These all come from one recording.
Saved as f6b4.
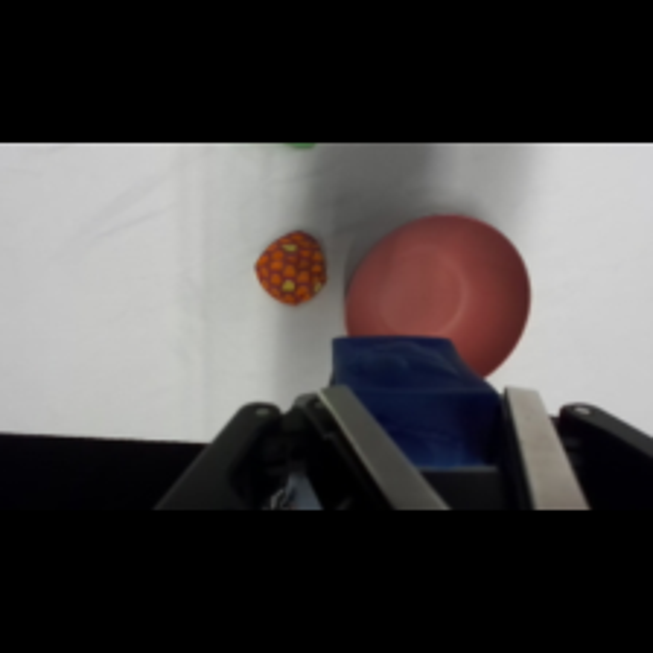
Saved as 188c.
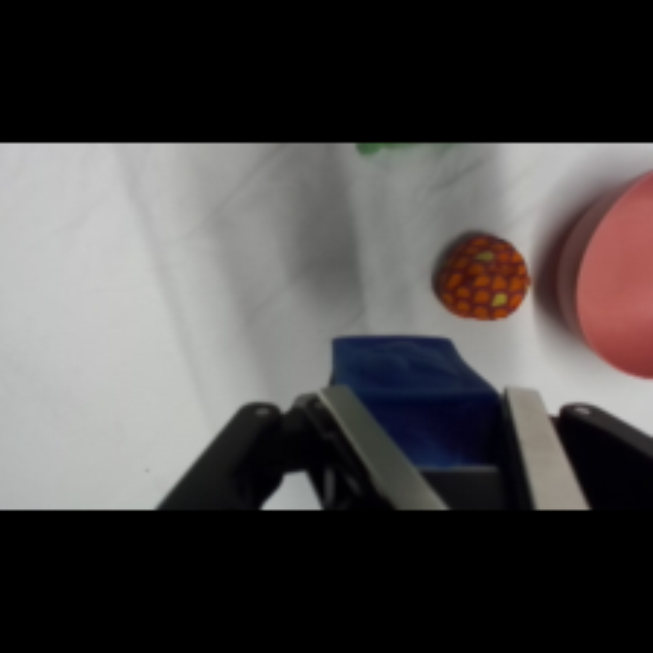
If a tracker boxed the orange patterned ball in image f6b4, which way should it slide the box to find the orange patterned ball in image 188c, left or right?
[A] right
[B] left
A

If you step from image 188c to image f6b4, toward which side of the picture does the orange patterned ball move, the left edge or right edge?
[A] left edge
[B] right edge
A

